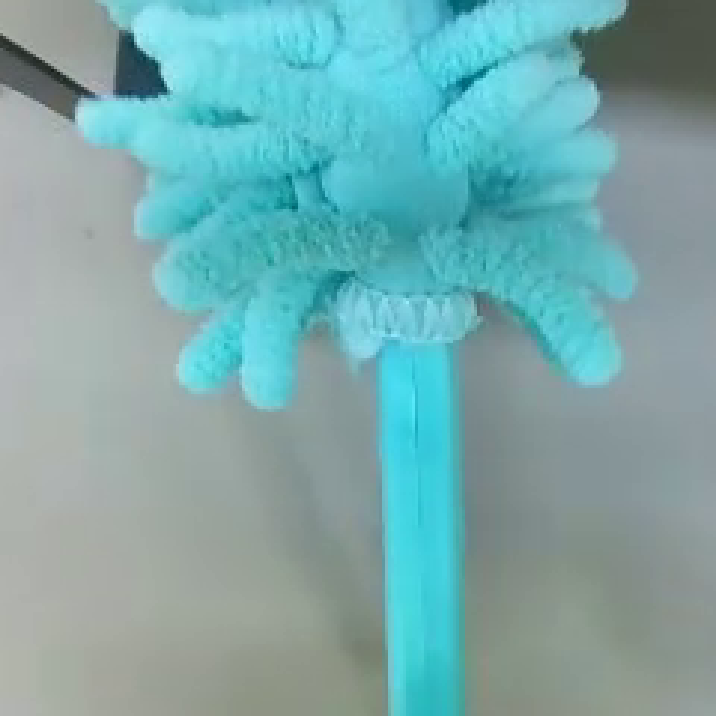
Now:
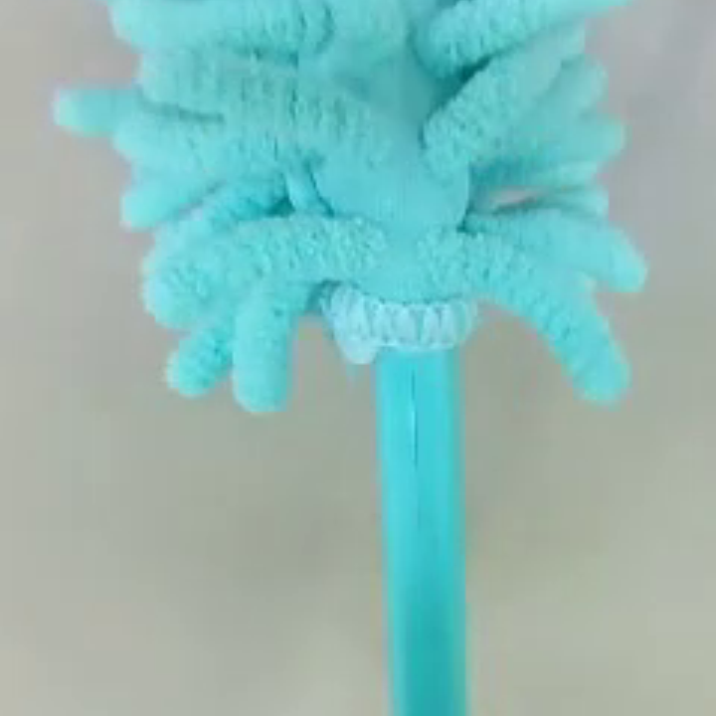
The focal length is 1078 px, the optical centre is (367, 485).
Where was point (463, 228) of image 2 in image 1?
moved
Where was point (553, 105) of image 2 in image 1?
moved
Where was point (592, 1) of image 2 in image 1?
moved
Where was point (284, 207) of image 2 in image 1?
moved
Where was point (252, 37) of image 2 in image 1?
moved
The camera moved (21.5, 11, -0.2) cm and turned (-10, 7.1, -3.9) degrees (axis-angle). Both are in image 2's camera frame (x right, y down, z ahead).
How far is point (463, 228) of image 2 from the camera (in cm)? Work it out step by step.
Same point in image 1: it moved, so can't triangulate
Depth ~ 11.6 cm
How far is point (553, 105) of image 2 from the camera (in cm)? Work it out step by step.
Same point in image 1: it moved, so can't triangulate
Depth ~ 11.5 cm
